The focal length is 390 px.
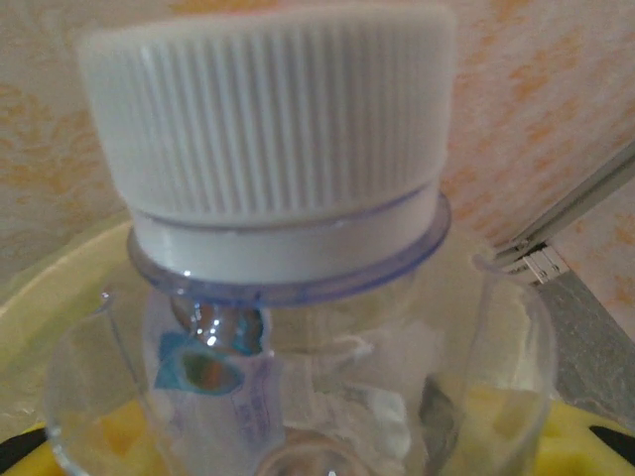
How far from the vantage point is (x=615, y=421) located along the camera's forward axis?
0.497m

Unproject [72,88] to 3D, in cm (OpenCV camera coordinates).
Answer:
(-8.0, -5.0, 12.9)

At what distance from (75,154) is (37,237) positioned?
56mm

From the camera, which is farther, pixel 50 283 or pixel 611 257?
pixel 611 257

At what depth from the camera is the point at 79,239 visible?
18.3cm

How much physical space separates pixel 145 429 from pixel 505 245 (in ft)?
2.222

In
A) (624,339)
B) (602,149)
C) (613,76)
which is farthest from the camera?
(624,339)

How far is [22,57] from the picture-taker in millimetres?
115

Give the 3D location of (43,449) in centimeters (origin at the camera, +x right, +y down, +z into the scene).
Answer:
(-4.2, 3.3, 6.0)

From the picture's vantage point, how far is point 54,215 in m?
0.173

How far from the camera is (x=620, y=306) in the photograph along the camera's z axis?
1.908 ft

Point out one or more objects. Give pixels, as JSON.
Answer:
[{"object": "ribbed white cap", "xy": [268, 129]}]

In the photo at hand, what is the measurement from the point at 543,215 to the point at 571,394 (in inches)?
10.43

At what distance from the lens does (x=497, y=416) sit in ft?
0.230

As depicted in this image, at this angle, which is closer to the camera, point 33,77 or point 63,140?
point 33,77

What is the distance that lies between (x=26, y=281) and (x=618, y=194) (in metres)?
0.672

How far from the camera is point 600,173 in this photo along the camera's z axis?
0.525 m

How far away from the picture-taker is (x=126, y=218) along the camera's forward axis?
0.193m
